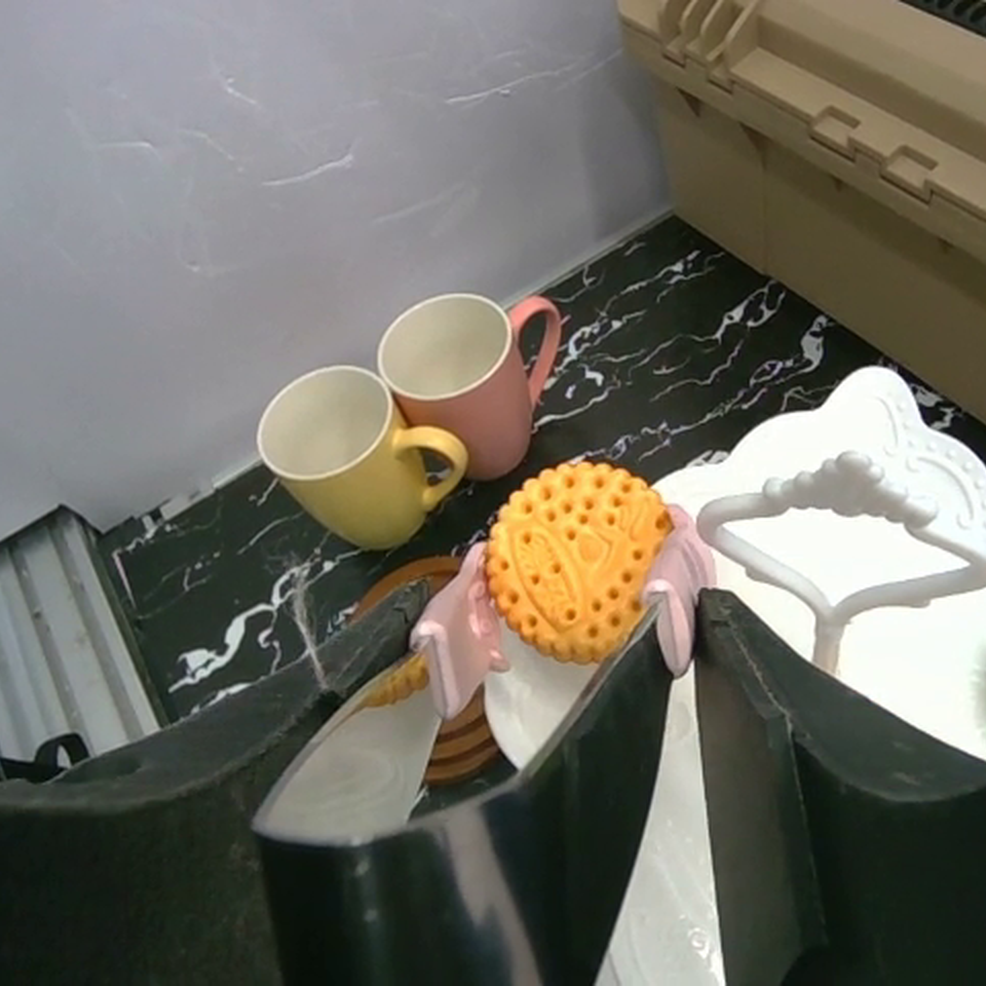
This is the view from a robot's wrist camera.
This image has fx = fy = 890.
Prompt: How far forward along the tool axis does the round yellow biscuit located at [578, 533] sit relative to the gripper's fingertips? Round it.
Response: I'd say 1 centimeter.

